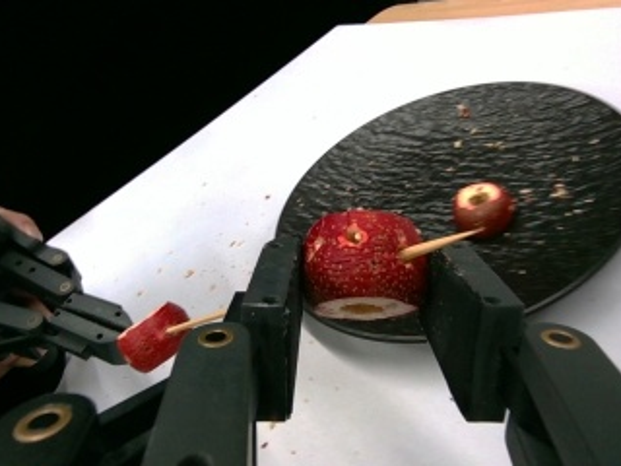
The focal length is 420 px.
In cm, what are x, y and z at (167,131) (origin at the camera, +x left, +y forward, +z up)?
(27.2, 81.6, 19.5)

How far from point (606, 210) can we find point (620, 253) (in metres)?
0.02

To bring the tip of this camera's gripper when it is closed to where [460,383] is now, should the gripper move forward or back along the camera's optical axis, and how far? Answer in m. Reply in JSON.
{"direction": "back", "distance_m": 0.035}

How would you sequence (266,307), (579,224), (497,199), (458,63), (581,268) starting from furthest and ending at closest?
1. (458,63)
2. (497,199)
3. (579,224)
4. (581,268)
5. (266,307)

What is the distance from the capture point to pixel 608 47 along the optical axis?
293mm

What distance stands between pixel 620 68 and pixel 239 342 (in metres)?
0.33

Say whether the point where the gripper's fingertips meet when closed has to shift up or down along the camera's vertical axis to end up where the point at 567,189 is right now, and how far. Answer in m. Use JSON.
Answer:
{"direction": "up", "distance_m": 0.029}

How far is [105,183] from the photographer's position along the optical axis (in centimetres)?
80.9

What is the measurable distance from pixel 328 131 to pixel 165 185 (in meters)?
0.21

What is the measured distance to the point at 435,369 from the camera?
7.48 inches

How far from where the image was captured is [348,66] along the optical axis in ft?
1.61

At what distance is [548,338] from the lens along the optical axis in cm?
6.3

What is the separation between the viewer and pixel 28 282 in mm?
227

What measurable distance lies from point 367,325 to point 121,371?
0.19 metres

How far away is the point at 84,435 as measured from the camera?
0.05 metres

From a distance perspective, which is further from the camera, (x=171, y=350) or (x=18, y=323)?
(x=18, y=323)

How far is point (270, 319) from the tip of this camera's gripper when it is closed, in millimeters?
47

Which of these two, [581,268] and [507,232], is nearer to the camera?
[581,268]

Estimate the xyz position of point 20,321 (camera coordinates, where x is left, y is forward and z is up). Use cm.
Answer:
(13.9, 20.6, -4.2)

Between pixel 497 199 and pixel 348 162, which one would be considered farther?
pixel 348 162

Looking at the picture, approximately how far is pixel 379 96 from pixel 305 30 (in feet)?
1.69

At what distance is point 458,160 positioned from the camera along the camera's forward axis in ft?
0.89

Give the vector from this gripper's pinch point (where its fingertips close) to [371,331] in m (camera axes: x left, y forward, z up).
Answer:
(-0.015, 0.081, -0.039)

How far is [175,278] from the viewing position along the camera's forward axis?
34.5 cm

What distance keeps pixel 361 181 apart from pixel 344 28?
1.295 ft

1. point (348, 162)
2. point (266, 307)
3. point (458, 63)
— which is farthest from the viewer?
point (458, 63)

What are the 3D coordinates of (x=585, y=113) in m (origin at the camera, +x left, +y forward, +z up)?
(-0.155, 0.230, 0.067)
